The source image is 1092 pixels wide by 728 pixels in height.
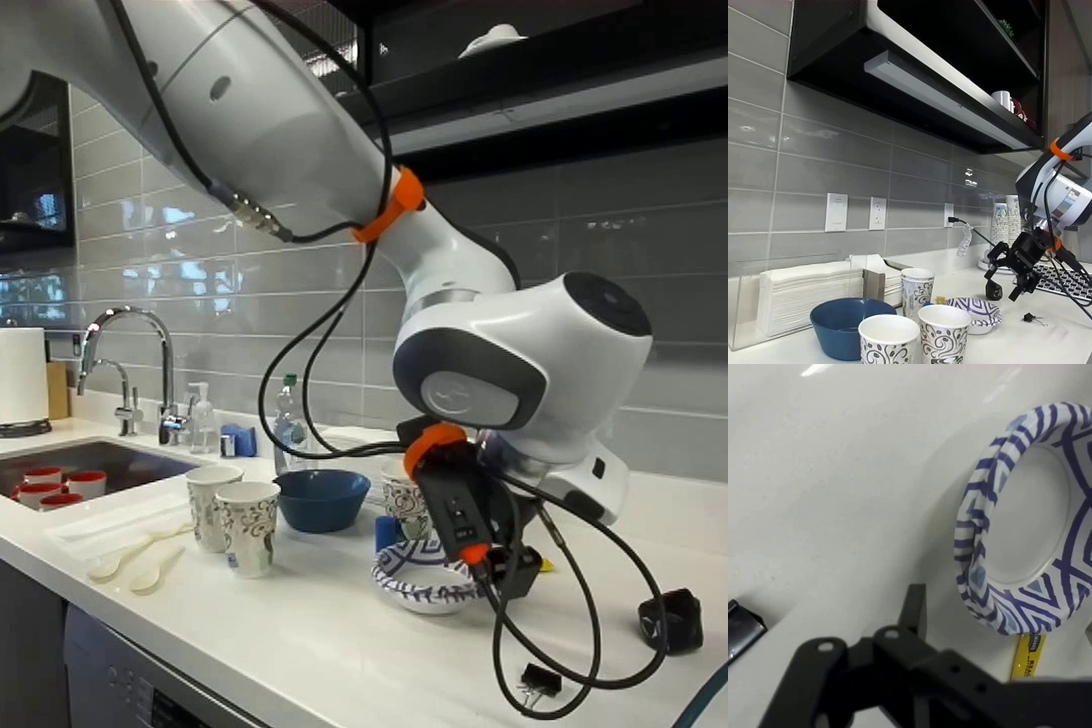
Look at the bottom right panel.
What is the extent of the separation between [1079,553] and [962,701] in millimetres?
245

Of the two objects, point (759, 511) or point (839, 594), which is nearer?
point (759, 511)

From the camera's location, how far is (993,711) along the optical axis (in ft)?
0.24

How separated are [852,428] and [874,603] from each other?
101mm

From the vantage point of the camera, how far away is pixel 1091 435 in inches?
9.29

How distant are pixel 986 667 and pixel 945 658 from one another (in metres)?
0.23

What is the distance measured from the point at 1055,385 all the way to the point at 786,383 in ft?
0.58

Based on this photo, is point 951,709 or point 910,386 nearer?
point 951,709

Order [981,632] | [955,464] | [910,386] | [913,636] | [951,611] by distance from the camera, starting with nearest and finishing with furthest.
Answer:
[913,636] < [910,386] < [955,464] < [951,611] < [981,632]

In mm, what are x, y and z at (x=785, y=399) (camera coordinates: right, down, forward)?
(-54, -64, 170)

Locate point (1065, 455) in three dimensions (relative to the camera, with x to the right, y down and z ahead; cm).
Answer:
(11.5, -6.7, 26.3)

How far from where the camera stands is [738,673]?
197 mm

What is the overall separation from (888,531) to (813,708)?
0.449 feet

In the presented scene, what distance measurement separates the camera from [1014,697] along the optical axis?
78 mm

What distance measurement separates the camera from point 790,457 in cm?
17.9

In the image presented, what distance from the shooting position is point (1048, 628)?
0.26 metres

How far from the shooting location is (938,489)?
0.738ft

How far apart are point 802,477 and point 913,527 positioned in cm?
6.9

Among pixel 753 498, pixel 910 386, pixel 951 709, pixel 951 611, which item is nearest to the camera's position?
pixel 951 709

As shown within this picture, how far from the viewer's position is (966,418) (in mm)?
220

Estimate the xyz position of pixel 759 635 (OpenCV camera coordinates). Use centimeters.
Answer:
(-7.1, 4.3, 18.9)

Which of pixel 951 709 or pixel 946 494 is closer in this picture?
pixel 951 709

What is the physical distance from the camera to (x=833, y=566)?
0.21 m
